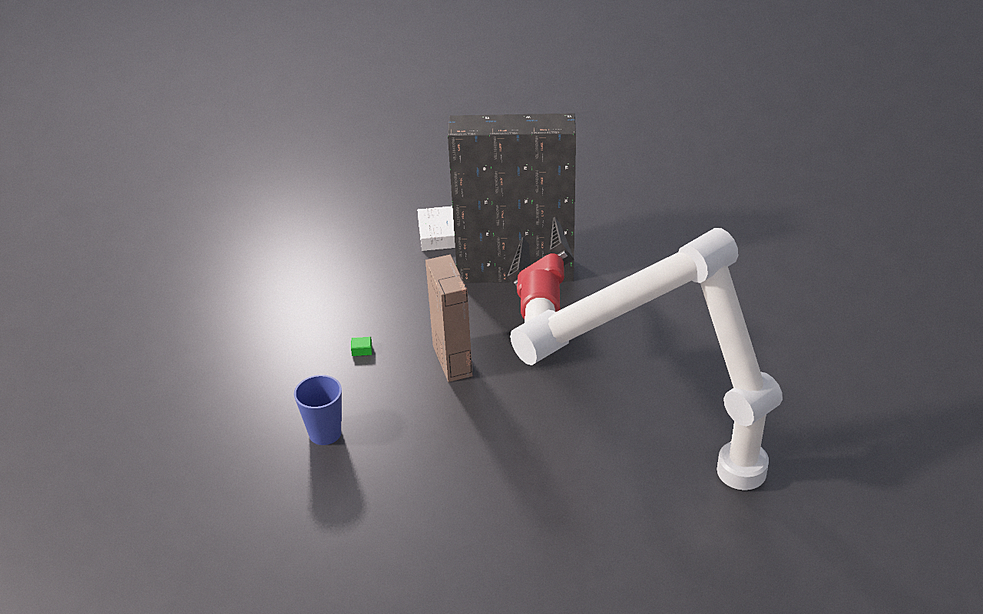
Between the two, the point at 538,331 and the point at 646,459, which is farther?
the point at 646,459

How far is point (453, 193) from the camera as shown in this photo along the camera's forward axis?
1873 millimetres

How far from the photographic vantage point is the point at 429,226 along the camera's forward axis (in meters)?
2.072

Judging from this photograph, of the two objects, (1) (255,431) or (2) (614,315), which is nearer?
(2) (614,315)

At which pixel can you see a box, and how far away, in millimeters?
(436,228), 2066 millimeters

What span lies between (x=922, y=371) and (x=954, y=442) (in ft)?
0.480

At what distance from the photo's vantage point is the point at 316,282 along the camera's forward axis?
2008 mm

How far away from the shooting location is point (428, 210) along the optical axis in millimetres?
2107

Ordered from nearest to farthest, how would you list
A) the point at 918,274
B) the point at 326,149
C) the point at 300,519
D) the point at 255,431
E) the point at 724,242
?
the point at 724,242
the point at 300,519
the point at 255,431
the point at 918,274
the point at 326,149

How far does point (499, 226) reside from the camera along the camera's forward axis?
1.915 metres

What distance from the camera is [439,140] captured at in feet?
7.654

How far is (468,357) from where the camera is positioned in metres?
1.791

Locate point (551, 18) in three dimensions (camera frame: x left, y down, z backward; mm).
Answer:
(-139, -663, -2712)

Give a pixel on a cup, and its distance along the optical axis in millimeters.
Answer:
[320, 407], 1656 millimeters

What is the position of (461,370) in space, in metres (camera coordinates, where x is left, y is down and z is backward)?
(0.046, 0.097, -1.803)

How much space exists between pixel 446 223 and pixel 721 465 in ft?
2.304

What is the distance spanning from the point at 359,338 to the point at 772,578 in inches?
28.89

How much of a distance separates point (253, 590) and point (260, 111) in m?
1.207

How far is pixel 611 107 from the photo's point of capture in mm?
2409
